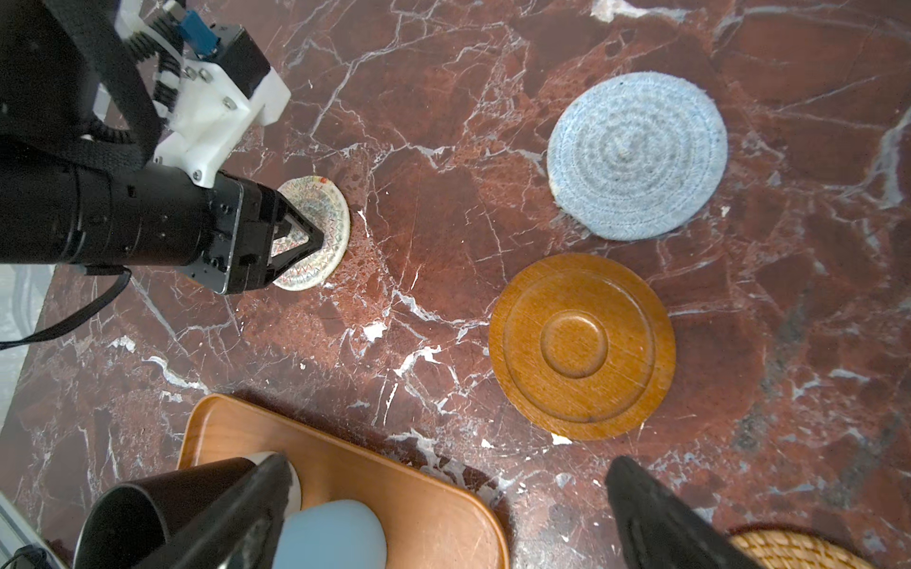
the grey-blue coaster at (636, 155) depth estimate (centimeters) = 21.2
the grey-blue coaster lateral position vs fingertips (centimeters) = right: 13.1
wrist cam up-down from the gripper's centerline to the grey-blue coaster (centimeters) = up: 6.5
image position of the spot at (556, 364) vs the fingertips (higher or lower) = higher
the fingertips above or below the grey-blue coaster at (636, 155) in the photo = below
